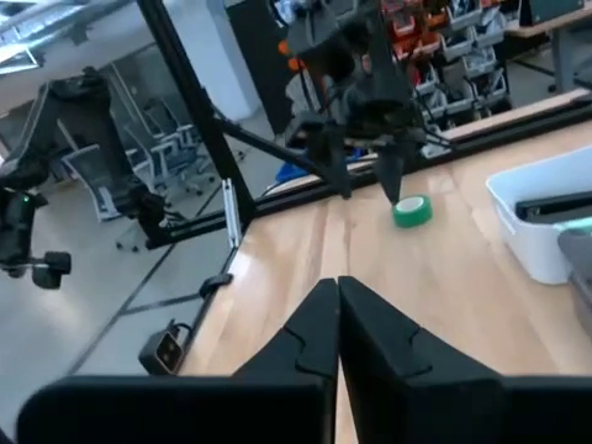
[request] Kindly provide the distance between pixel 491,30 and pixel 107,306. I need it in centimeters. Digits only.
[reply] 300
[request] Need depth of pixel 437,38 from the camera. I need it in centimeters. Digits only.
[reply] 215
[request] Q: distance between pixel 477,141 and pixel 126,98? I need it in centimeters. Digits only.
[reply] 472
